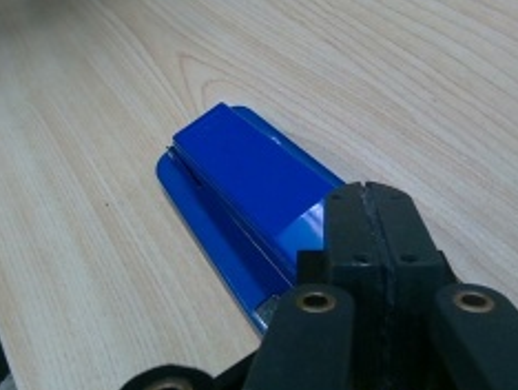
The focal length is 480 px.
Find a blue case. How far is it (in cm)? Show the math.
Pixel: (246, 187)
Opposite edges: (205, 251), (291, 141)
Apparent size = sqrt((291 - 205)^2 + (251 - 141)^2) = 140 px
Real size: about 5.1 cm
Depth = focal length * real size / apparent size = 480 * 5.1 / 140 = 17.5 cm
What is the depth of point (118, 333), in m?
0.170
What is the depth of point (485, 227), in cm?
16.5
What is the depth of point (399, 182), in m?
0.182
